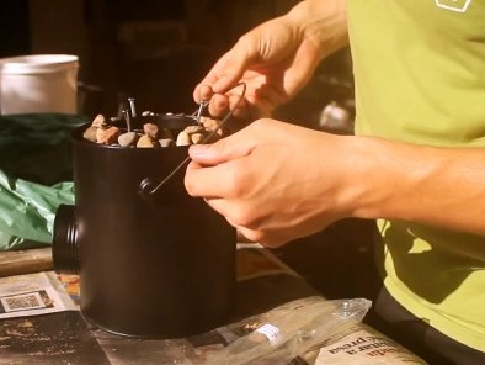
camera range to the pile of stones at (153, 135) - 116.6 cm
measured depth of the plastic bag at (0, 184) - 151.4 cm
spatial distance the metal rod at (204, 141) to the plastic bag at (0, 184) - 43.8 cm
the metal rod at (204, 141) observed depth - 114.7 cm
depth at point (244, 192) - 106.0 cm
